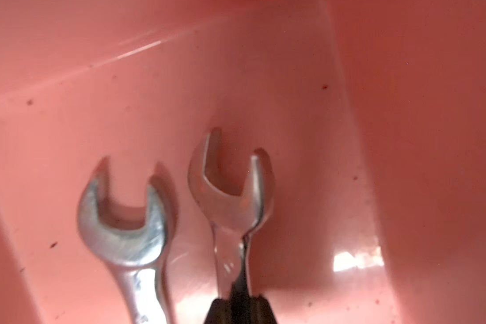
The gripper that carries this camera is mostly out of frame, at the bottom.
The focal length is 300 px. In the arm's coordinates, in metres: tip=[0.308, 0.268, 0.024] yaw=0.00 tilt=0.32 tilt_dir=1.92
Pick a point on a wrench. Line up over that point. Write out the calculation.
Wrench: at (130, 250)
Where the gripper would land: (234, 314)
Offset right in the image ≈ -0.037 m
Offset up in the image ≈ 0.015 m
Image right, in the arm's axes = (cos(yaw), sin(yaw)) = (cos(0.00), sin(0.00)) = (1.000, 0.000)
Image up, in the arm's axes = (-sin(yaw), cos(yaw)) = (0.000, 1.000)
Move = offset right × image right + offset up × image up = -0.037 × (1.000, 0.000) + 0.015 × (0.000, 1.000) = (-0.037, 0.015) m
Goal = tip + move = (0.308, 0.268) + (-0.037, 0.015) = (0.271, 0.283) m
Length of the move = √((-0.037)² + 0.015²) = 0.040 m
Lined up before moving (within 0.02 m)? 0.040 ≥ 0.02, so no
